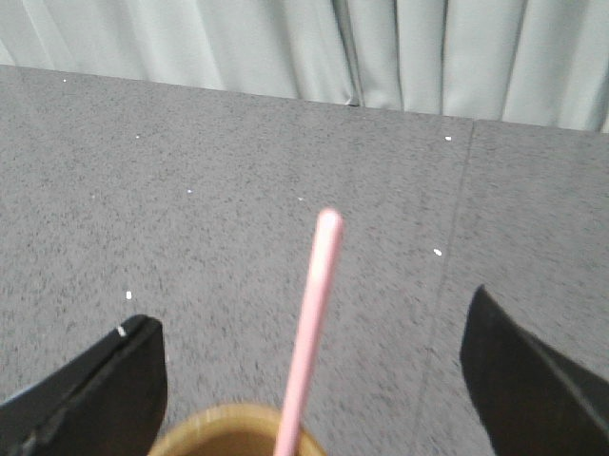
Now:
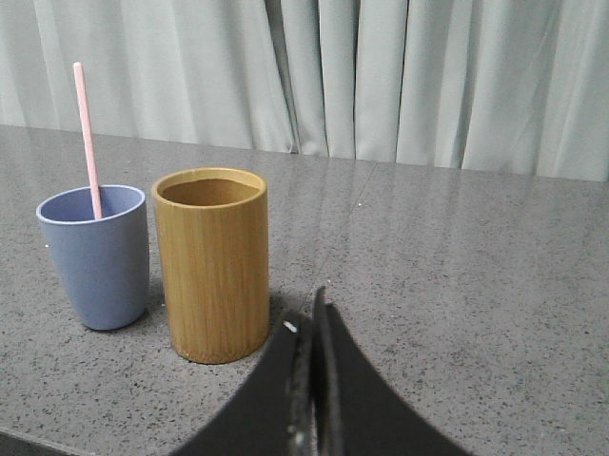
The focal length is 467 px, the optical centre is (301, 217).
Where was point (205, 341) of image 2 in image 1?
out of view
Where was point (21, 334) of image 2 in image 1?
out of view
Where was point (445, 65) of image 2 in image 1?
out of view
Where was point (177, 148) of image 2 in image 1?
[199, 104]
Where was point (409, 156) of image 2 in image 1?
[524, 112]
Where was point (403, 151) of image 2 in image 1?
[516, 106]
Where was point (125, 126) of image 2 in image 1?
[131, 68]
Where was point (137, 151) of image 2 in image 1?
[148, 112]
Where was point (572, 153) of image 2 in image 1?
out of view
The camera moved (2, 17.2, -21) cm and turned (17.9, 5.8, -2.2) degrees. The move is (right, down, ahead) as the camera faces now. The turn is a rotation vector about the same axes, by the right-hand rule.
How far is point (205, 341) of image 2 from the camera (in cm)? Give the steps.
Same point in image 1: out of view, so can't triangulate
Depth by eye ~ 34.7 cm
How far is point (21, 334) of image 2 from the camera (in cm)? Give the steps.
Same point in image 1: out of view, so can't triangulate
Depth by eye ~ 38.8 cm
